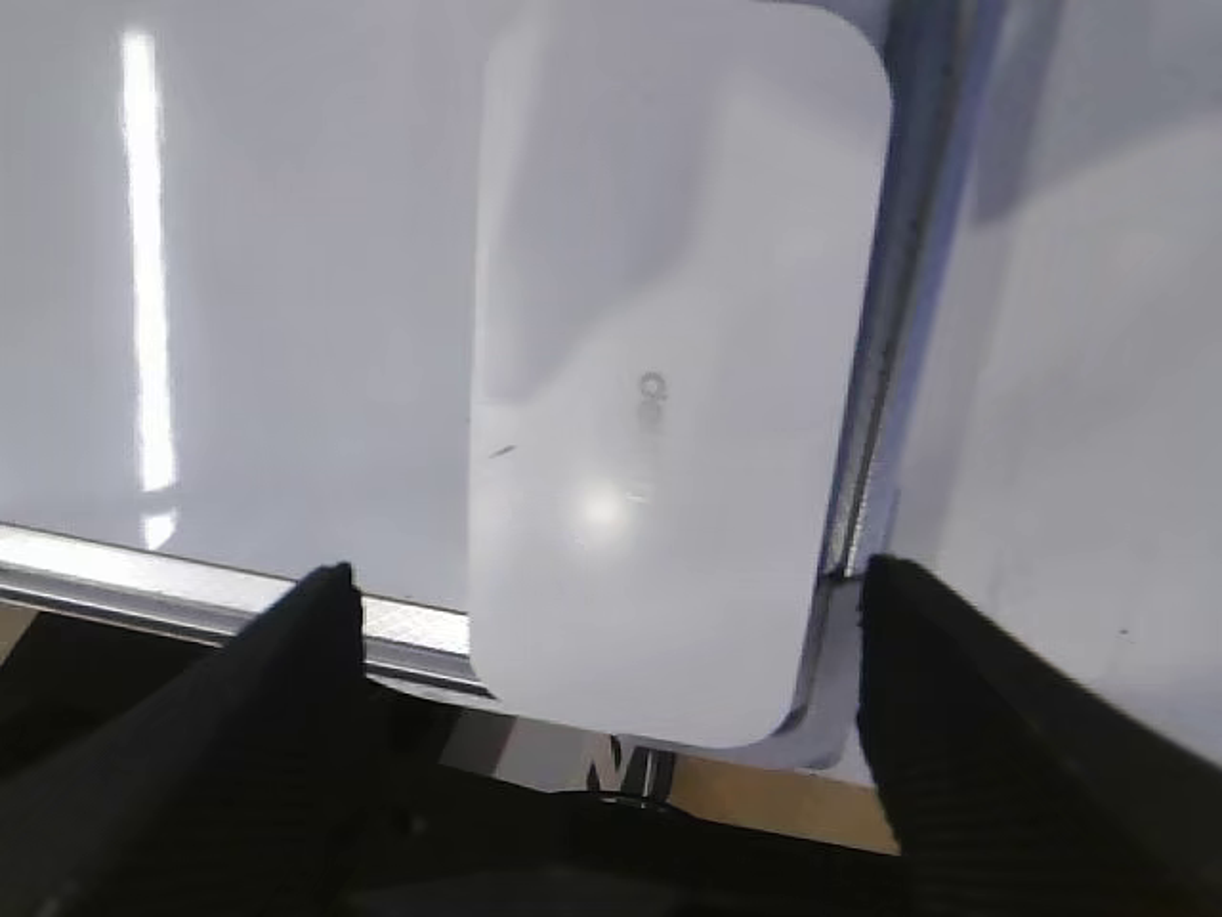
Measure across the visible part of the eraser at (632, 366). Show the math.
Real span ≈ 6.2 cm
Opposite edges: (473, 354), (848, 383)
Span in pixels = √((848 − 473)² + (383 − 354)²) = 376 px
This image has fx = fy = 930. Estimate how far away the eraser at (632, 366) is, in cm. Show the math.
Distance = focal length × real span / span in pixels = 930 × 6.2 / 376 = 15.3 cm
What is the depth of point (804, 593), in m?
0.165
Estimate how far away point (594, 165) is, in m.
0.146
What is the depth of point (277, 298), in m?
0.202
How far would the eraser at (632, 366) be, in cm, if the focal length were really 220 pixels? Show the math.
Distance = focal length × real span / span in pixels = 220 × 6.2 / 376 = 3.6 cm
